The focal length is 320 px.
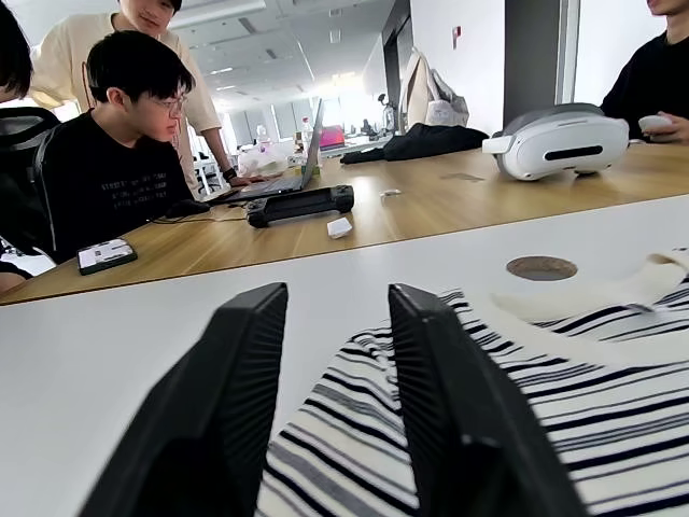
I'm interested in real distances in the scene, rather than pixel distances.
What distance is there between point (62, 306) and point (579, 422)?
1.599ft

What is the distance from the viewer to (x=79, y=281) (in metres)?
0.456

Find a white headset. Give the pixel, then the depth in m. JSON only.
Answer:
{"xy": [554, 140], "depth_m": 0.492}

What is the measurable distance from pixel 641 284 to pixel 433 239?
192 millimetres

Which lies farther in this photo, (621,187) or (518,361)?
(621,187)

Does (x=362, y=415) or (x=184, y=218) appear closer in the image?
(x=362, y=415)

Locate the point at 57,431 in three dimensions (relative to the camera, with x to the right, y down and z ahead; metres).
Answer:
(-0.163, 0.087, 0.182)

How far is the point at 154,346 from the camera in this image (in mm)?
253

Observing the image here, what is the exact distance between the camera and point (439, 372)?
0.060m

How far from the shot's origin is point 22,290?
0.468 m

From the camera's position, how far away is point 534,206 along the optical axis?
41.7 cm

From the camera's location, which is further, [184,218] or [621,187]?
[184,218]

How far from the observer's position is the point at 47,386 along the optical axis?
0.227 m

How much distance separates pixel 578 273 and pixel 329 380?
207 mm

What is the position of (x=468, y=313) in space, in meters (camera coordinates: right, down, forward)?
(0.082, 0.025, 0.219)

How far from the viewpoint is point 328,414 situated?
0.162m

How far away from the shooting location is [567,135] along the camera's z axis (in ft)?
1.601

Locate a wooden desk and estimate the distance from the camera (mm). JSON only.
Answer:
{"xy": [431, 205], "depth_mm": 510}

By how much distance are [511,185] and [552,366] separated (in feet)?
1.507
